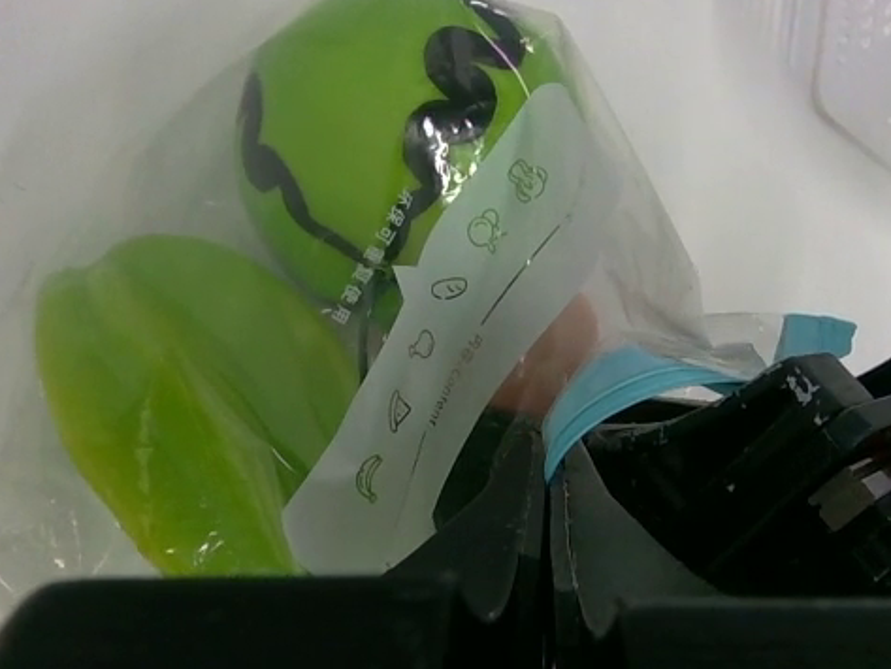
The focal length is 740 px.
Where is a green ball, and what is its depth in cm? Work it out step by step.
Pixel: (379, 100)
Edges: (274, 38), (459, 190)
Size in the image = sqrt((459 - 274)^2 + (190 - 38)^2) = 239 px
Real size: about 4.9 cm
Distance = focal length * real size / size in the image = 740 * 4.9 / 239 = 15.2 cm
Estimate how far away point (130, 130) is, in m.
0.179
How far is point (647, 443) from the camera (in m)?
0.138
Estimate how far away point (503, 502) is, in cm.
10.4
